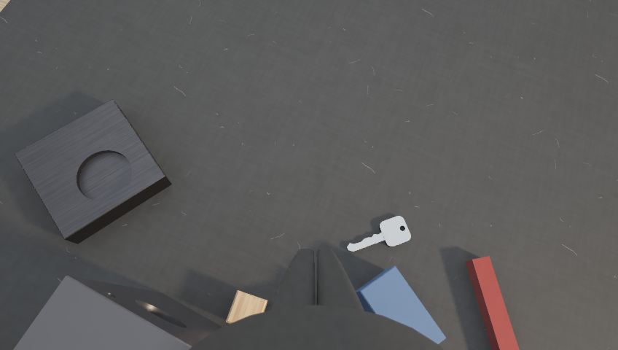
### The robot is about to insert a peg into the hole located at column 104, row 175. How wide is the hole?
about 37 mm

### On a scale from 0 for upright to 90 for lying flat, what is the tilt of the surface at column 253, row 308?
about 90°

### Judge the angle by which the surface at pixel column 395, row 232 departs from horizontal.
about 0°

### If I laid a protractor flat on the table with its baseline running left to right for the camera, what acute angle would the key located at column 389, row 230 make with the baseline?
about 20°

